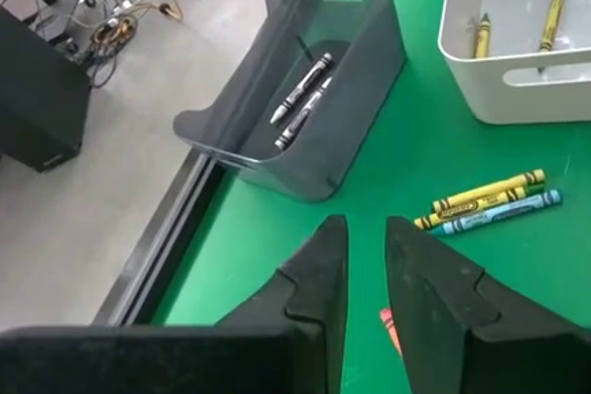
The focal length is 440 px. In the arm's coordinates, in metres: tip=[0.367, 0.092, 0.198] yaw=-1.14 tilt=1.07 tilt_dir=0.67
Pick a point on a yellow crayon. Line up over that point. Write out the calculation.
Yellow crayon: pixel (531, 178)
Spot straight below the gripper: (485, 387)
Gap right in the image ~ 0.059 m
Gap up in the image ~ 0.121 m
Image right, in the arm's axes = (cos(yaw), sin(yaw)) = (cos(-1.14), sin(-1.14)) = (0.418, -0.909)
Image up, in the arm's axes = (-sin(yaw), cos(yaw)) = (0.909, 0.418)
Move = gap right * image right + gap up * image up = 0.059 * (0.418, -0.909) + 0.121 * (0.909, 0.418) = (0.135, -0.003) m
Goal = tip + move = (0.367, 0.092) + (0.135, -0.003) = (0.502, 0.089) m
Length of the move = sqrt(0.135**2 + (-0.003)**2) = 0.135 m
Lined up already (within 0.02 m)? 0.135 >= 0.02, so no
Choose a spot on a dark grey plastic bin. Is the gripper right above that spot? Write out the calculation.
Dark grey plastic bin: pixel (318, 23)
Spot straight below the gripper: (485, 387)
Gap right in the image ~ -0.089 m
Gap up in the image ~ 0.343 m
Image right, in the arm's axes = (cos(yaw), sin(yaw)) = (cos(-1.14), sin(-1.14)) = (0.418, -0.909)
Image up, in the arm's axes = (-sin(yaw), cos(yaw)) = (0.909, 0.418)
Move = gap right * image right + gap up * image up = -0.089 * (0.418, -0.909) + 0.343 * (0.909, 0.418) = (0.275, 0.224) m
Goal = tip + move = (0.367, 0.092) + (0.275, 0.224) = (0.642, 0.316) m
Length of the move = sqrt(0.275**2 + 0.224**2) = 0.355 m
Lined up (within 0.02 m)? 0.355 >= 0.02, so no
